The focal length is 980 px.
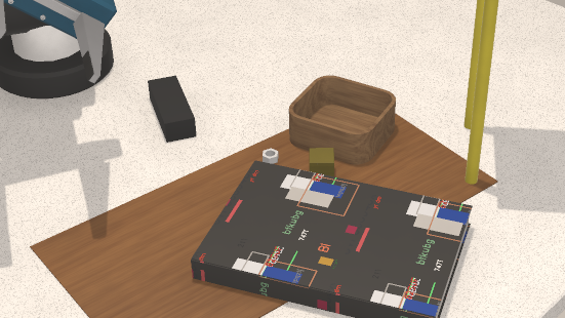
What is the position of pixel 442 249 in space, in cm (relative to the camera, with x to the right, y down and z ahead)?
(14.8, 8.4, 90.6)

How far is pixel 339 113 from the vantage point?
1124 mm

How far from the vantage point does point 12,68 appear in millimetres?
1158

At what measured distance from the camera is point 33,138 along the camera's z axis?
1.11m

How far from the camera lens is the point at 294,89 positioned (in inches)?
46.18

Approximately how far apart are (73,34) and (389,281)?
0.40 meters

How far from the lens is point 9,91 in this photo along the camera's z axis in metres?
1.17

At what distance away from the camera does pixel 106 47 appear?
1194 millimetres

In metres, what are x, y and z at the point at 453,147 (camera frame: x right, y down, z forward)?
(0.188, -0.013, 1.074)

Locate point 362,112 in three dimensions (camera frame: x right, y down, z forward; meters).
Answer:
(0.091, -0.053, 1.123)

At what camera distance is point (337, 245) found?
0.92m

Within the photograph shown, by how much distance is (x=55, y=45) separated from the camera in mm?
1160

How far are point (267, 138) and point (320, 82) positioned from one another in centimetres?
9.1

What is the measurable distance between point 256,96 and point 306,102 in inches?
3.36

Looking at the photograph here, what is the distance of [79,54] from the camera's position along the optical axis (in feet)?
3.87

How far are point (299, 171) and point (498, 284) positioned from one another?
0.23 meters
